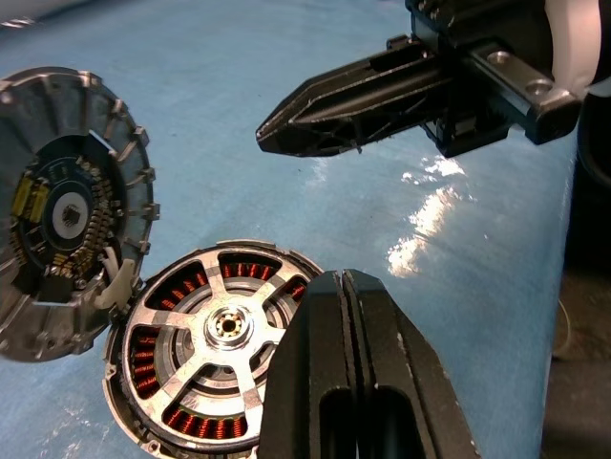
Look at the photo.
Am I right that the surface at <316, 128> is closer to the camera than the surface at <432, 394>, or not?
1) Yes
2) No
2
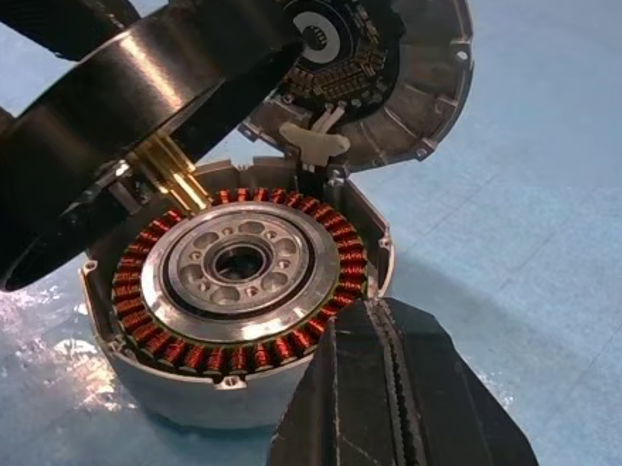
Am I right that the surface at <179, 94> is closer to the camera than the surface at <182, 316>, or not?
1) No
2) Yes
2
